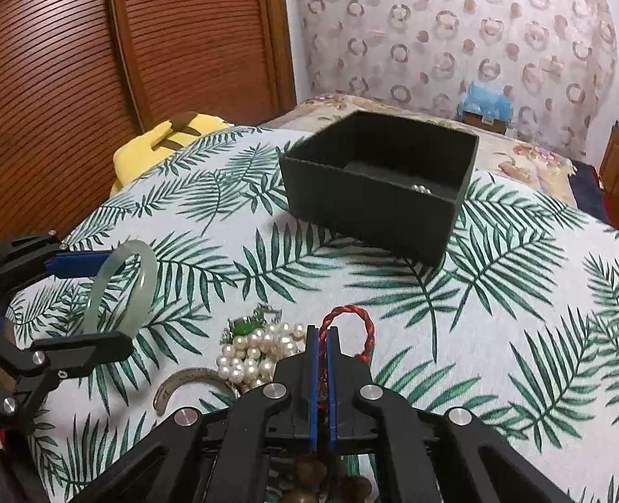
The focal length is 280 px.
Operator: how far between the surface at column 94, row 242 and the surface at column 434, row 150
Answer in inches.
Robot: 15.0
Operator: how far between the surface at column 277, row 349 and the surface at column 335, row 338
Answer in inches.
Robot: 1.4
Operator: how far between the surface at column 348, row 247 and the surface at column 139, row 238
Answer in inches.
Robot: 8.1
